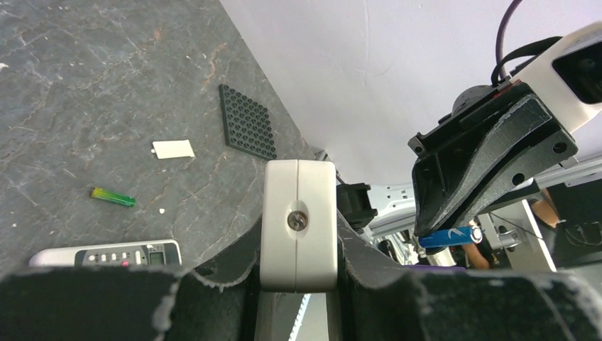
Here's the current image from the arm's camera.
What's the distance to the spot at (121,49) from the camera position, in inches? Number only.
16.1
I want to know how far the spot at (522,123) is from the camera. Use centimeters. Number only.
20.9
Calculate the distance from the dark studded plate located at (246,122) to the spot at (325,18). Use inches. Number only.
13.2
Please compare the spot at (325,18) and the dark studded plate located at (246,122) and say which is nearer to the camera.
dark studded plate located at (246,122)
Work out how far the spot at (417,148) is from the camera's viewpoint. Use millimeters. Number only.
269
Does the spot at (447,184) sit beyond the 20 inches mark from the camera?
No.
